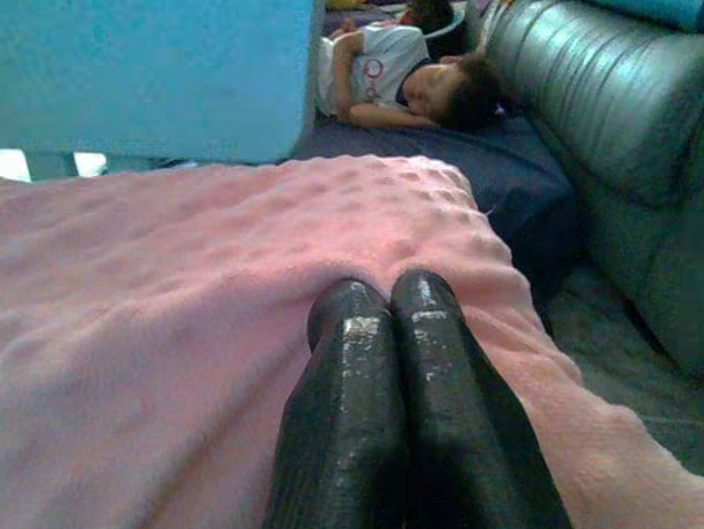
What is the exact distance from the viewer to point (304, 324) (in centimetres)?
10.1

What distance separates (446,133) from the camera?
945 mm

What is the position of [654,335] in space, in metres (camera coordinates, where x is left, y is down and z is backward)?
(-0.486, 0.114, -0.750)

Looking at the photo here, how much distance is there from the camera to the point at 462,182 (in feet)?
0.819

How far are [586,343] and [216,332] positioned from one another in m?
0.817

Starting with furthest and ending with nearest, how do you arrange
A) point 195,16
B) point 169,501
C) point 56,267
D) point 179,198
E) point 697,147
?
point 697,147
point 195,16
point 179,198
point 56,267
point 169,501

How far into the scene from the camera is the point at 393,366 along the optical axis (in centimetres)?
6.7

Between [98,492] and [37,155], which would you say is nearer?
[98,492]

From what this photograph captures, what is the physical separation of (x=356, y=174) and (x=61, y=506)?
167 mm

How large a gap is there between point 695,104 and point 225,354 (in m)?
0.657

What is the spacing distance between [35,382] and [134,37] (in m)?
0.287

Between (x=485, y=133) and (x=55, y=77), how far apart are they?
785 mm

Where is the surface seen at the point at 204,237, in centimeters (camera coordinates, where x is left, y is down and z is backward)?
(5.3, -1.0, -16.7)

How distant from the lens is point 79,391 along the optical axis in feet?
0.308

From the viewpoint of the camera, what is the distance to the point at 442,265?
5.17 inches

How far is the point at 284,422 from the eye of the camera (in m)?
0.063

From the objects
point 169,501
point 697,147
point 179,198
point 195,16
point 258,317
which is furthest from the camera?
point 697,147

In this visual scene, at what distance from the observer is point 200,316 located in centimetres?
10.2

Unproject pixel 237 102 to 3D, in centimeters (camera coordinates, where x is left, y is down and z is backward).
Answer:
(7.9, -11.1, -32.0)

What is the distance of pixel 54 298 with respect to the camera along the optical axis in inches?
5.28

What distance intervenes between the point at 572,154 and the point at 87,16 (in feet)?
2.456

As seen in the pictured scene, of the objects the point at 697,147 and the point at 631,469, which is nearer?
the point at 631,469

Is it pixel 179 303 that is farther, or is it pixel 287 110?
pixel 287 110
